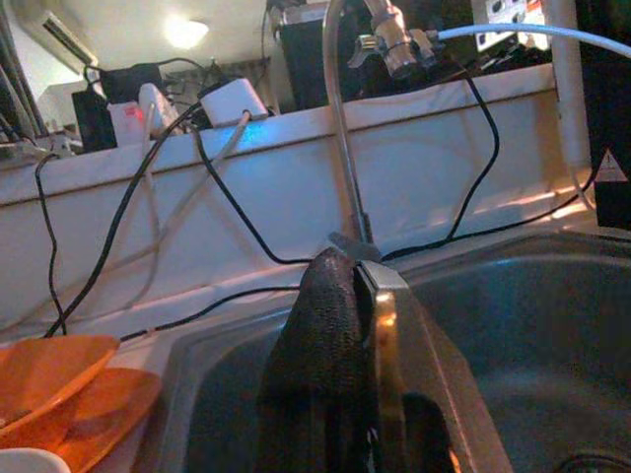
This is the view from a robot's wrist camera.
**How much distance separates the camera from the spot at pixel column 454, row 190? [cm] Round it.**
That's 60 cm.

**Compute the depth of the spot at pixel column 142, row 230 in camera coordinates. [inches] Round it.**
About 19 in from the camera.

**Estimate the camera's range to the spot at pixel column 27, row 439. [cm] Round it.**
About 26 cm from the camera.

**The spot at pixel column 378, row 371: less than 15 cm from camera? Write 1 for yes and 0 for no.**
1

